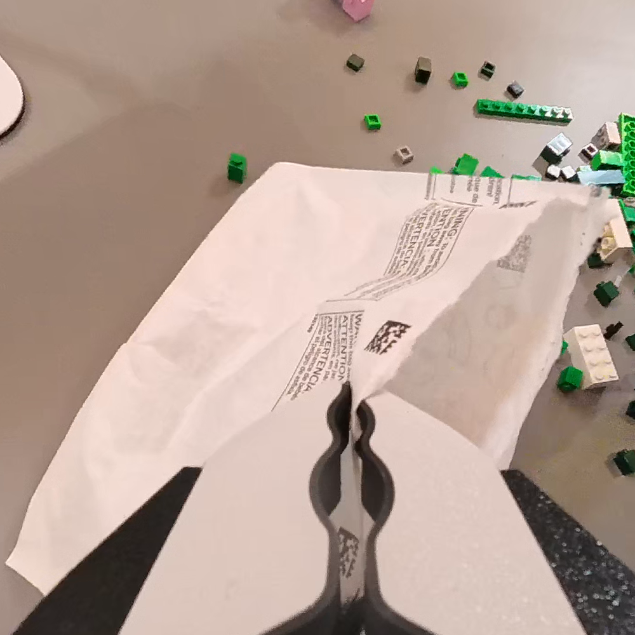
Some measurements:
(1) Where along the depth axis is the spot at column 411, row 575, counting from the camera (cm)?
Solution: 6.8 cm
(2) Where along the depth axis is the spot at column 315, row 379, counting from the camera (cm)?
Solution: 14.5 cm
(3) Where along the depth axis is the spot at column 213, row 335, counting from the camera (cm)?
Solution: 21.0 cm
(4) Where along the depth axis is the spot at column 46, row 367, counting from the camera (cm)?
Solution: 22.5 cm
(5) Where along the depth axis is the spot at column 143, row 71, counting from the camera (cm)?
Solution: 31.1 cm
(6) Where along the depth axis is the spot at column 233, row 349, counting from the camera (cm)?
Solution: 20.0 cm
